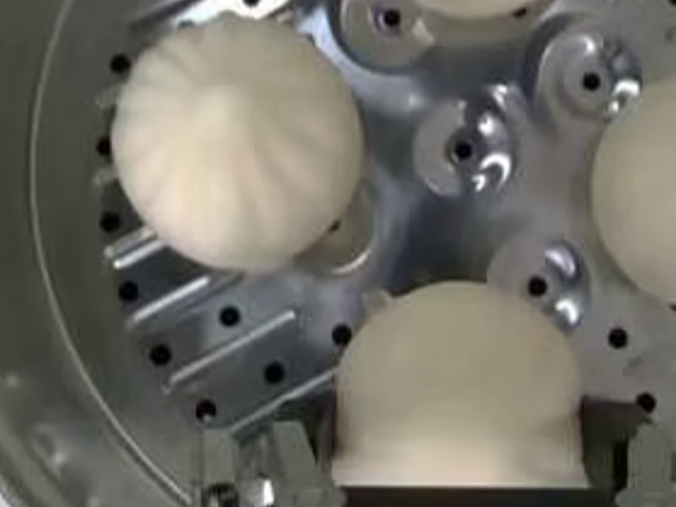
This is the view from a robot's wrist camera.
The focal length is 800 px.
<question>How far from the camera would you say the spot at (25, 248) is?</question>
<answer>25.0 cm</answer>
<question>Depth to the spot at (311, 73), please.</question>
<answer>24.3 cm</answer>
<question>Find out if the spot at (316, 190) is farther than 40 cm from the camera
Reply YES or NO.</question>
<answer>NO</answer>
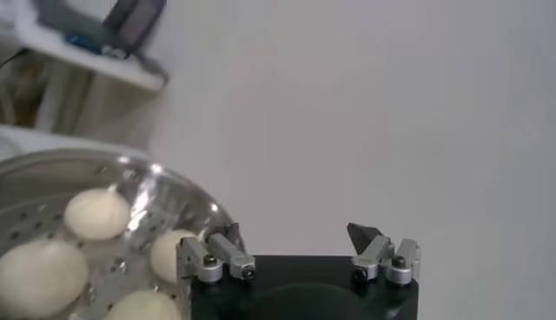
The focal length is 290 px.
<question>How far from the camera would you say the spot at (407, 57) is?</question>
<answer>41.9 cm</answer>
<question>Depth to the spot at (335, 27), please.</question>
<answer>51.5 cm</answer>
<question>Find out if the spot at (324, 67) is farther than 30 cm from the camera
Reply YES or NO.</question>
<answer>YES</answer>
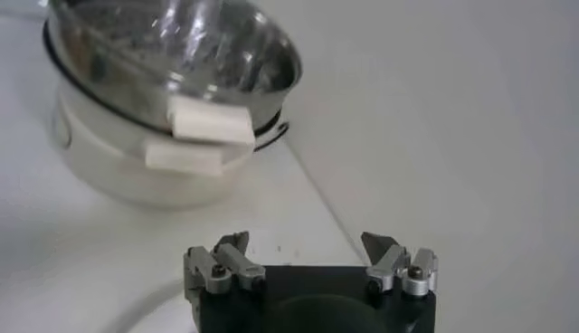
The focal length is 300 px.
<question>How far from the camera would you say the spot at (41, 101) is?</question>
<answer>40.2 cm</answer>
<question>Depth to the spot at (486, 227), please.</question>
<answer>38.7 cm</answer>
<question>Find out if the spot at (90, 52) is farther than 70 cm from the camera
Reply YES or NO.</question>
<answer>NO</answer>
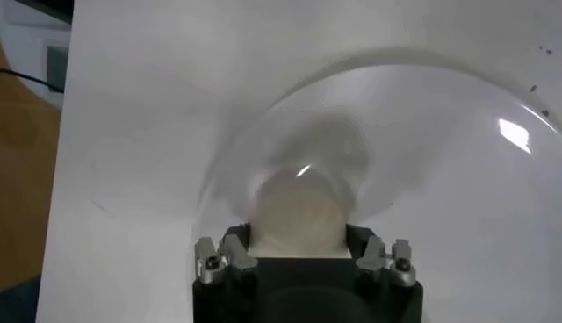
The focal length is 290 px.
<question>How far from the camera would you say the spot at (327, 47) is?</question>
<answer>24.0 cm</answer>
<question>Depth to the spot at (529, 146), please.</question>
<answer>21.5 cm</answer>
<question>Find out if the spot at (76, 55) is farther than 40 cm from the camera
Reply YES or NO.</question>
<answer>NO</answer>
